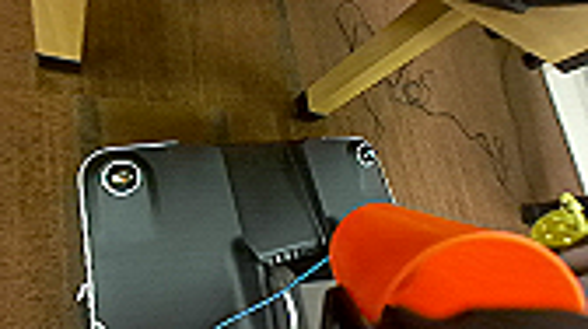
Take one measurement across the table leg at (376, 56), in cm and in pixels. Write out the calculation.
True size ≈ 9.2 cm
Edge pixels: (368, 43), (387, 72)
Size in pixels = √((387 - 368)² + (72 - 43)²) = 35 px
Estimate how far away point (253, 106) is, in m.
1.001
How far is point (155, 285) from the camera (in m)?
0.462
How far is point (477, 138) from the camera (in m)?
1.826
